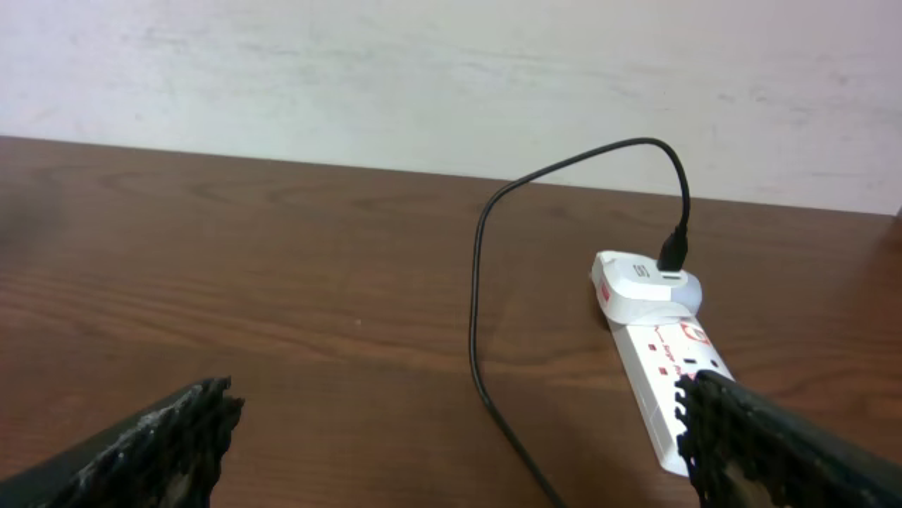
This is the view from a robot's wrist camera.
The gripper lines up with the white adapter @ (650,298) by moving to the right.
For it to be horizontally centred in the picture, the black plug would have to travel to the left.
